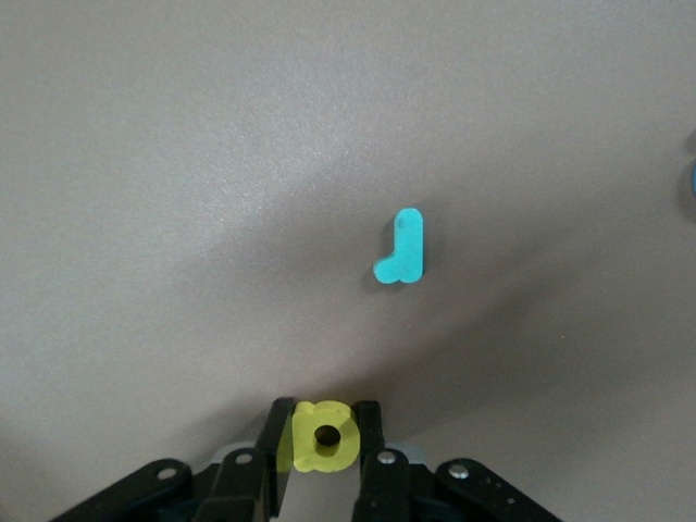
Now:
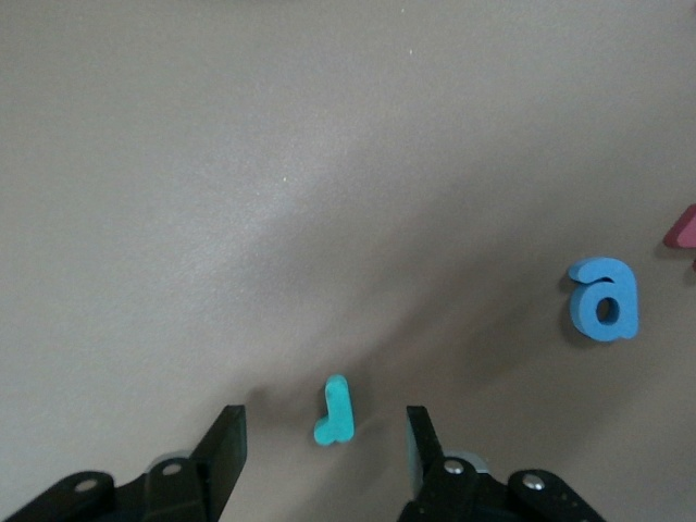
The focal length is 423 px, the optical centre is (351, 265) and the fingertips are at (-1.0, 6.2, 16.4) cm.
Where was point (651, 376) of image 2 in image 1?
out of view
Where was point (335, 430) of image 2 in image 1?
[401, 269]
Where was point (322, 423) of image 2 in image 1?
[386, 259]
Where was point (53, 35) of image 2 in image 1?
out of view
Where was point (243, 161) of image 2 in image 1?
out of view
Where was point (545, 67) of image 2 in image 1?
out of view
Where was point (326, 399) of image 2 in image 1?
[395, 231]
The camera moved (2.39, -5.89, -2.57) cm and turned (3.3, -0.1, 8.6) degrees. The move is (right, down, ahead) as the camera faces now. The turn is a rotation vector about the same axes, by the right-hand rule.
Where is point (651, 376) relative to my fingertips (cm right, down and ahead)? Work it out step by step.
Match in image 1: out of view, so can't triangulate
Depth ≈ 17.5 cm
Right of the camera ≈ 12.6 cm
Down from the camera ≈ 4.7 cm
Offset = (right, down, depth) - fingertips = (12.6, 4.7, 17.5) - (-1.0, 6.2, 16.4) = (13.6, -1.5, 1.1) cm
If I closed now, would that point be between the fingertips? no
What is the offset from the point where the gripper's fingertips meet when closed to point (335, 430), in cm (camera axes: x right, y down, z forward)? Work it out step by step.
Match in image 1: (401, 269)
Lens distortion: small
With the camera's turn undone = (401, 269) rotated by (-3.3, 0.1, -8.6) degrees = (404, 286)
Parallax in y = 286 - 430 = -144 px
Pixels from centre = 286 - 265 = 21 px
Depth = (focal length · move down - pixels from centre · move ahead) / parallax = (423 · (-5.89) - 21 · (-2.57)) / (-144) = (-2491.47 - (-53.97)) / (-144) = -2437.5 / (-144) = 16.9 cm
Right of the camera = (x - centre x) · depth / focal length = (335 - 351) · 16.9 / 423 = -0.6 cm
Down from the camera = (y - centre y) · depth / focal length = (430 - 265) · 16.9 / 423 = 6.6 cm
Offset = (right, down, depth) - fingertips = (-0.6, 6.6, 16.9) - (-1.0, 6.2, 16.4) = (0.4, 0.4, 0.5) cm
If I closed now, would that point be between the fingertips? yes
